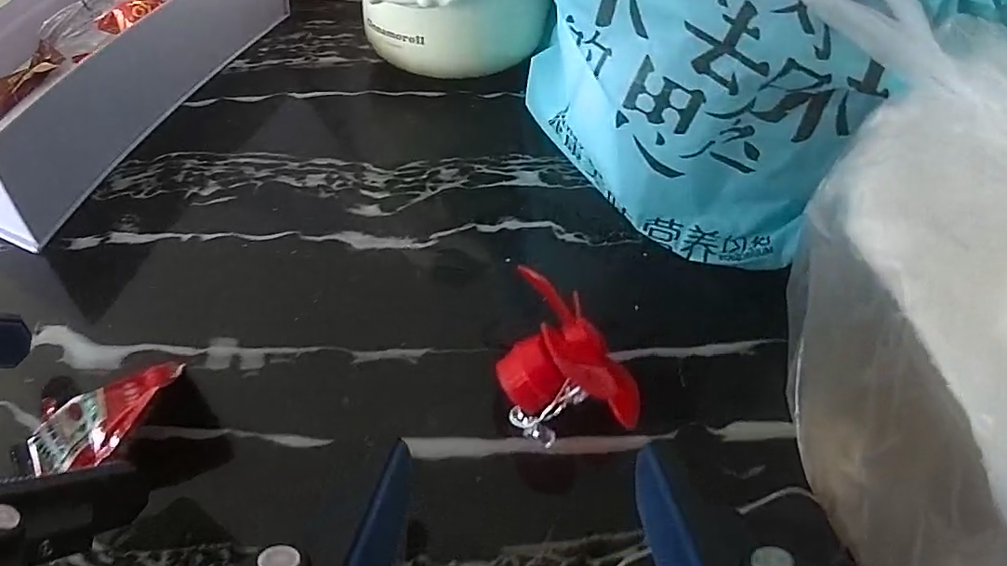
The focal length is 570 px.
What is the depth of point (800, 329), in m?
0.17
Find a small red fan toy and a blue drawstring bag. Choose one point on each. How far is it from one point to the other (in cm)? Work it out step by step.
Small red fan toy: at (563, 367), depth ≈ 14.7 cm
Blue drawstring bag: at (688, 82), depth ≈ 14.5 cm
Gap in the image plane ≈ 8.5 cm
Depth gap = 14.7 - 14.5 = 0.2 cm
Straight-line distance = sqrt(gap in the image plane^2 + depth gap^2) = sqrt(8.5^2 + 0.2^2) = 8.5 cm
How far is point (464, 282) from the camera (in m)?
0.20
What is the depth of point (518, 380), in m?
0.15
